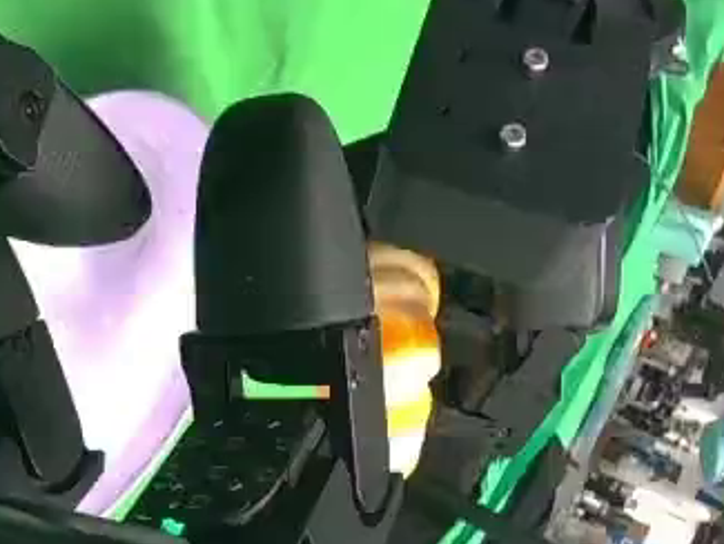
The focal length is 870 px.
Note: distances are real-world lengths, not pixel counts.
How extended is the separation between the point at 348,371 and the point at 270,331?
0.012 metres

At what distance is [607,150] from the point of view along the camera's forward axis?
0.156 meters

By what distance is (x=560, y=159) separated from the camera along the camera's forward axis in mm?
154

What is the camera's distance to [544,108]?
0.518 feet

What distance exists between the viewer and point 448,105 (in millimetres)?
156

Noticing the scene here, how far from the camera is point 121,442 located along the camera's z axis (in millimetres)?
320

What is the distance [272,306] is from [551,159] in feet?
0.202

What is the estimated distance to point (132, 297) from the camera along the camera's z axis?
312 mm

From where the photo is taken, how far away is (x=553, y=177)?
0.152 meters

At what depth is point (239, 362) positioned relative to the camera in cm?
12.3

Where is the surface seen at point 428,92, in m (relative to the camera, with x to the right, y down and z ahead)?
(0.011, -0.031, 0.158)

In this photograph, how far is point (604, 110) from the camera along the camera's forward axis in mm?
161

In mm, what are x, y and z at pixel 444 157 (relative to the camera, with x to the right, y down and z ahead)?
(13, -19, 152)

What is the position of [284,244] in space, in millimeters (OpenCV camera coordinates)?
(-11, -4, 118)
